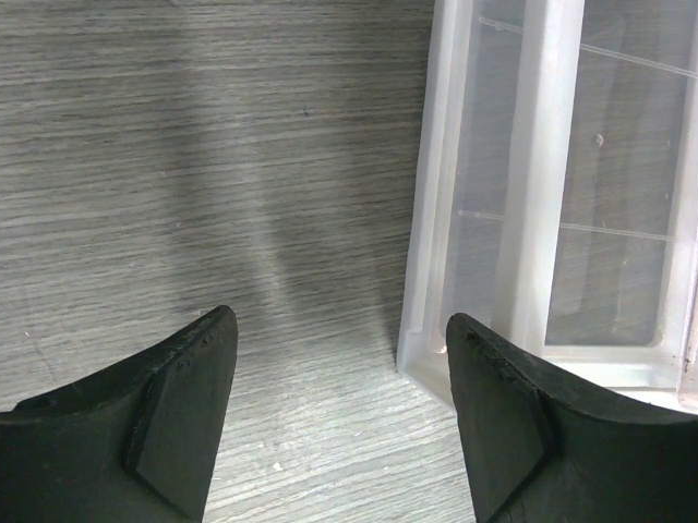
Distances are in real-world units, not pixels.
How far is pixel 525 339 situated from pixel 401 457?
4.23 inches

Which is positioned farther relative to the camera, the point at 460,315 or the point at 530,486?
the point at 460,315

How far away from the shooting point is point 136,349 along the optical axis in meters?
0.176

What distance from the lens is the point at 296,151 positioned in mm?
187

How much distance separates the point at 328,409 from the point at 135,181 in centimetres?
11.9

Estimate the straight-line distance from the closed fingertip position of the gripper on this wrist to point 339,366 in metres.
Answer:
0.056

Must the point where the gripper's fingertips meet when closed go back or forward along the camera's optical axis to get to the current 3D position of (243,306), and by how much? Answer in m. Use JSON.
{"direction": "forward", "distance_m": 0.037}

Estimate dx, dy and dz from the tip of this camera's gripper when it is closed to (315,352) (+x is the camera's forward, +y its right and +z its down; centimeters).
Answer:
(4.7, -1.1, 1.9)

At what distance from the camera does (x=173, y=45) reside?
0.562 feet

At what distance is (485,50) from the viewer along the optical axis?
205mm

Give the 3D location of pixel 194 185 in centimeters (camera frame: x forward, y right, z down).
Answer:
(17.7, -5.8, -2.8)

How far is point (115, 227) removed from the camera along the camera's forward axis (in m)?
0.170

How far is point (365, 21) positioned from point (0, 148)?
142mm

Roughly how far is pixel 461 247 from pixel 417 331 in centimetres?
4.4

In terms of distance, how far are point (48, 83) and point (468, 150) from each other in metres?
0.164

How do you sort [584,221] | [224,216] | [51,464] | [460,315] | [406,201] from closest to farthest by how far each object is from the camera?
[51,464] < [460,315] < [224,216] < [406,201] < [584,221]

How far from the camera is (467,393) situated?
12.2 cm

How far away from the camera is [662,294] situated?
9.65 inches

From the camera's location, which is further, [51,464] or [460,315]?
[460,315]

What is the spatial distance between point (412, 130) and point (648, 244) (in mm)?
140

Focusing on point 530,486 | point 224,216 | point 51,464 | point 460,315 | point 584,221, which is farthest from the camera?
point 584,221

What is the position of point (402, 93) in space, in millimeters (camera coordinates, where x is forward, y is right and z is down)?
(198, 23, -71)

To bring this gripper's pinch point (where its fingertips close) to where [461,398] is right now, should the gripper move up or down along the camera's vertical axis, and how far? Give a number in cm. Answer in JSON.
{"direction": "down", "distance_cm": 1.8}

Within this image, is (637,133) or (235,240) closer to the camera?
(235,240)

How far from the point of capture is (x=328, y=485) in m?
0.202

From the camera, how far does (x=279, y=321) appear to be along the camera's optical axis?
0.191 m

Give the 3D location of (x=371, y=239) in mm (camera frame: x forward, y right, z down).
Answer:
(199, 9, -9)
